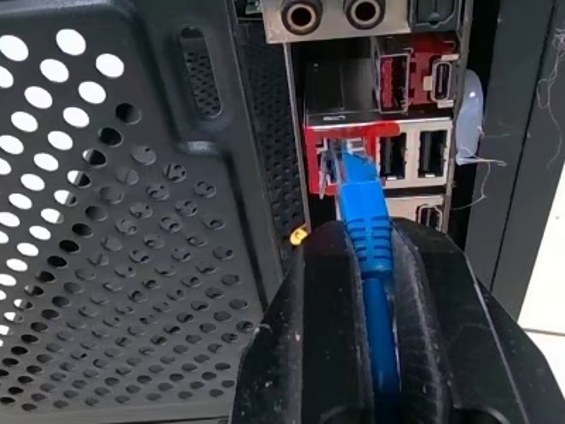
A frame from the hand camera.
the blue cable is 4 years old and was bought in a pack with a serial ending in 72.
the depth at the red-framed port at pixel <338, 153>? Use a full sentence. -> Seen from the camera, the red-framed port at pixel <338, 153> lies at a depth of 124 mm.
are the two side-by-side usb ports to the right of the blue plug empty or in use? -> empty
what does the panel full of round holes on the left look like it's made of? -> black painted metal
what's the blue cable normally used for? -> it's for connecting a computer to a wired network.
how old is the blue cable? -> 4 years
